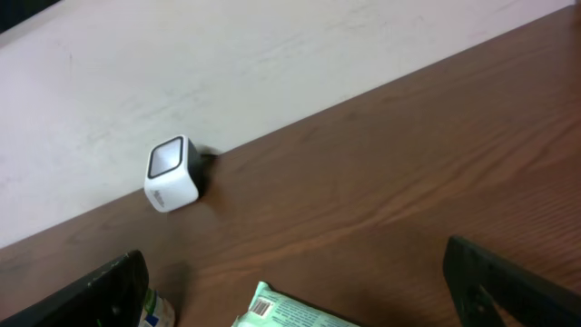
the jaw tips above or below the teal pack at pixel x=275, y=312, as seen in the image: above
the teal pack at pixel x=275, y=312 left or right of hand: left
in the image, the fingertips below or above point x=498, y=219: below
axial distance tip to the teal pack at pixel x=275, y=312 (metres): 0.102
